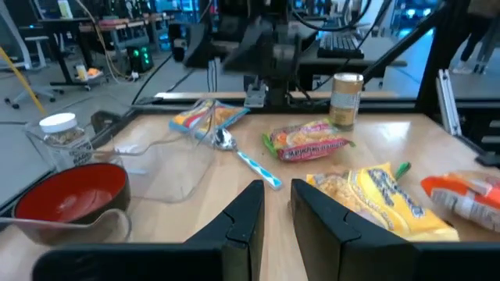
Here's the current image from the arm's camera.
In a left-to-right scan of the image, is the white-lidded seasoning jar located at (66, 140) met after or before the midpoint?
Before.
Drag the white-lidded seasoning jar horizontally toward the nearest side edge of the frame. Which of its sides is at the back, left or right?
Right.
